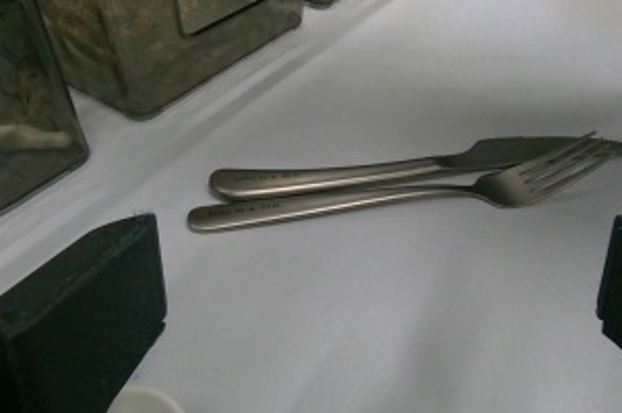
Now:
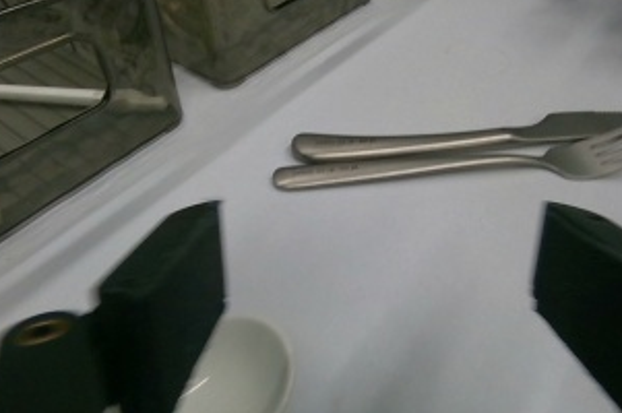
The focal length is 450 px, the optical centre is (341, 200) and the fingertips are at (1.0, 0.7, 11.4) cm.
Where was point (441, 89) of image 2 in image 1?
[370, 117]
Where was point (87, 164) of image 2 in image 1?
out of view
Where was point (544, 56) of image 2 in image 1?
[474, 81]
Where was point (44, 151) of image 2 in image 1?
out of view
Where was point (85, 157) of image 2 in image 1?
out of view
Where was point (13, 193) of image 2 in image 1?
out of view
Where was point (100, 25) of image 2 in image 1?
out of view
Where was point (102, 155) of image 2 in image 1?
out of view
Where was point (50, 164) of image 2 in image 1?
out of view
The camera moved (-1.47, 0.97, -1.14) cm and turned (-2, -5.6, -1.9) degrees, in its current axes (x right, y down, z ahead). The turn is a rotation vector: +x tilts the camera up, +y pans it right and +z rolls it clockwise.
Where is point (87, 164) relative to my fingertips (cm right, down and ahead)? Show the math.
Match in image 1: out of view, so can't triangulate
Depth ≈ 19.0 cm
Right of the camera = (x − centre x) × depth ÷ focal length = (87 − 341) × 19.0 ÷ 450 = -10.7 cm
Down from the camera = (y − centre y) × depth ÷ focal length = (164 − 200) × 19.0 ÷ 450 = -1.5 cm
Offset = (right, down, depth) − fingertips = (-10.7, -1.5, 19.0) − (1.0, 0.7, 11.4) = (-11.7, -2.2, 7.6) cm
Between the fingers? no
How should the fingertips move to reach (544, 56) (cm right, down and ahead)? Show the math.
Match in image 1: (474, 81)
Lens distortion: small
With the camera's turn undone = (474, 81) rotated by (2, 5.6, 1.9) degrees = (529, 65)
Parallax in x = 529 − 544 = -15 px
Pixels from centre = 529 − 341 = 188 px
Depth = (focal length × move right − pixels from centre × move ahead) ÷ parallax = (450 × (-1.47) − 188 × (-1.14)) ÷ (-15) = (-661.5 − (-214.32)) ÷ (-15) = -447.18 ÷ (-15) = 29.8 cm
Right of the camera ≈ 13.6 cm
Down from the camera ≈ -9.7 cm
Offset = (right, down, depth) − fingertips = (13.6, -9.7, 29.8) − (1.0, 0.7, 11.4) = (12.6, -10.4, 18.4) cm
Between the fingers? no
